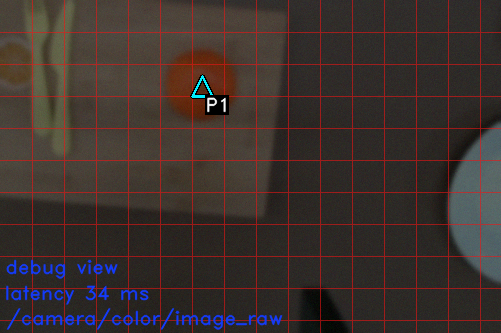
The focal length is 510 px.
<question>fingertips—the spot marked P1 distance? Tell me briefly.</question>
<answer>Something like 14 inches.</answer>
